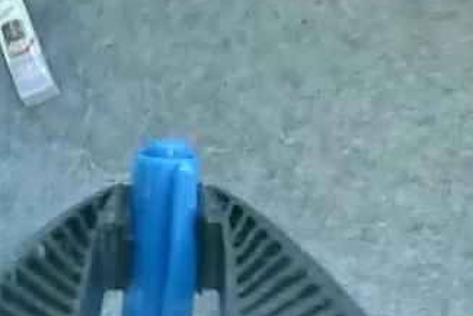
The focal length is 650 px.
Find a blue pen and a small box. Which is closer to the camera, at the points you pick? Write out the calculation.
Blue pen: at (163, 268), depth ~ 12.3 cm
Small box: at (18, 37), depth ~ 30.4 cm
Comparison: 12.3 < 30.4
Answer: blue pen
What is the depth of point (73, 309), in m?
0.10
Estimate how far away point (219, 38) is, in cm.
31.1
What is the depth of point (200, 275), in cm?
12.5
